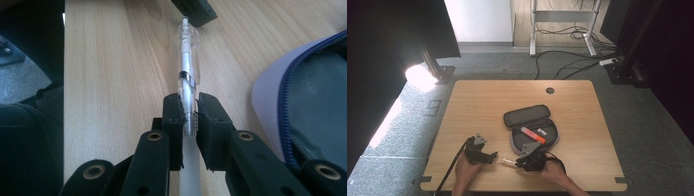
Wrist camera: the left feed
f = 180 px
How far away does the blue zip at (285,91) sit from the point where this was shot?
4.0in

Measure the straight-line distance from the point at (131,42) to the blue zip at (285,91).
5.5in

How far back from the lens is the point at (131,42)?
6.9in

Depth ordering question: the point at (208,60) in front of the point at (247,134) relative to the camera? Answer yes or no.
no

